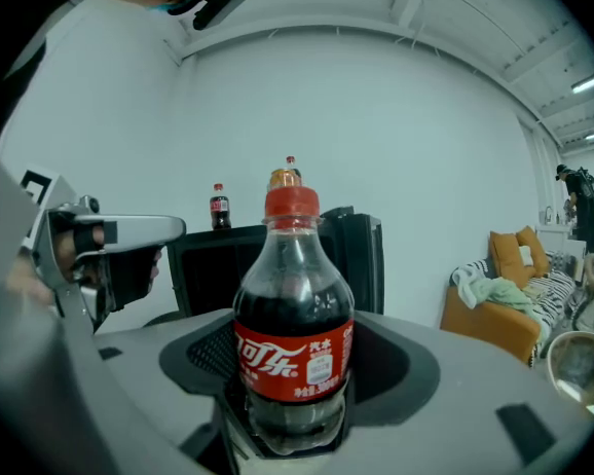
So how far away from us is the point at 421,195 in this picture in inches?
30.9

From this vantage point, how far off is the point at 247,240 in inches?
11.4

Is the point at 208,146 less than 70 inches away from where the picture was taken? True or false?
True.

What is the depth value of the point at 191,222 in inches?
33.7

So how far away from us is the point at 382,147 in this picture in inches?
30.7

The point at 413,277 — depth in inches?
32.1

